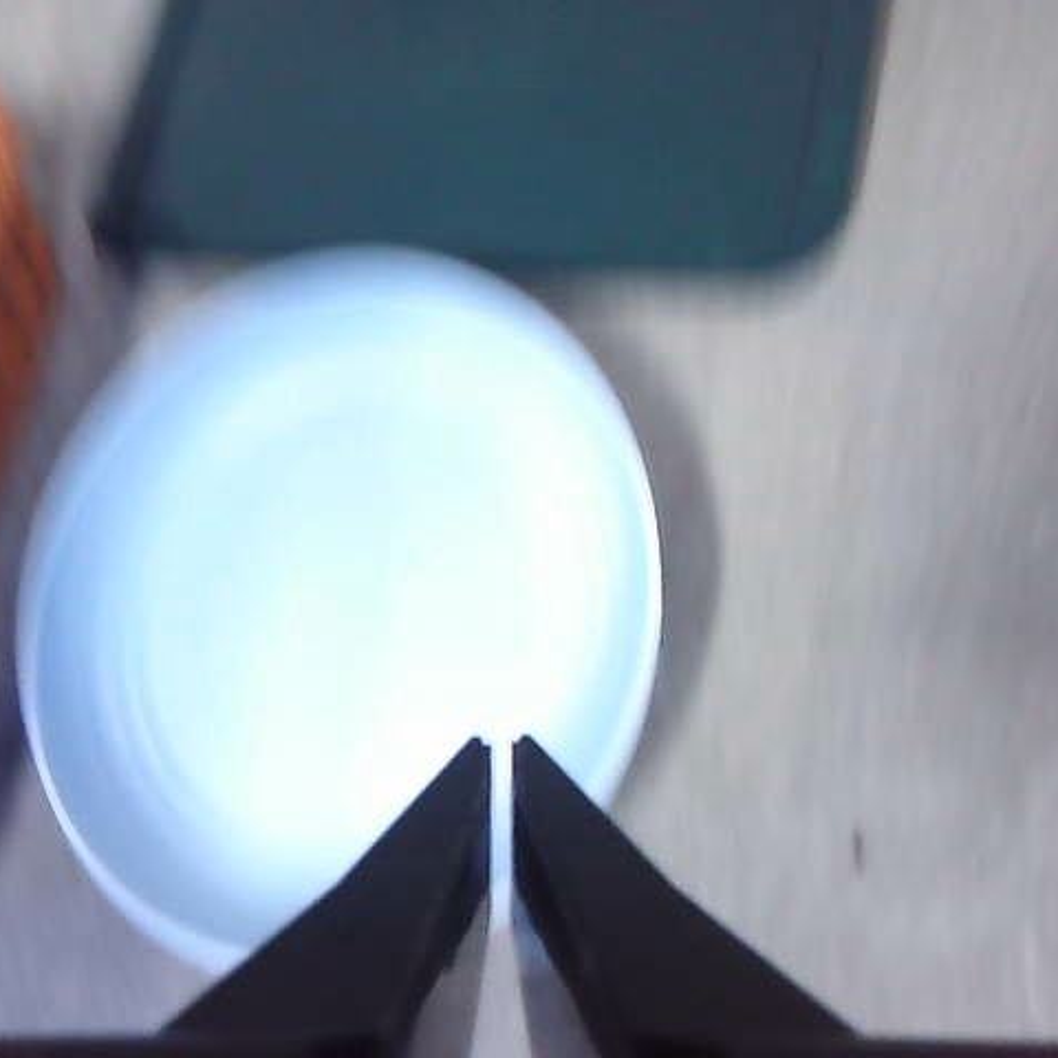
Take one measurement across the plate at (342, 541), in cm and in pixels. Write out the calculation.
True size ≈ 19.5 cm
Opposite edges: (25, 712), (635, 446)
Size in pixels = √((635 − 25)² + (712 − 446)²) = 665 px
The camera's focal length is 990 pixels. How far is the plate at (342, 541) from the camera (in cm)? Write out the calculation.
Depth = focal length × true size ÷ size in pixels = 990 × 19.5 ÷ 665 = 29.0 cm
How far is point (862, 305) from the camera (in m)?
0.26
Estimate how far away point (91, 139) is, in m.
0.39
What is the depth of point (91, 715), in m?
0.30
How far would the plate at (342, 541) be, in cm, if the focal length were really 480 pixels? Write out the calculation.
Depth = focal length × true size ÷ size in pixels = 480 × 19.5 ÷ 665 = 14.1 cm
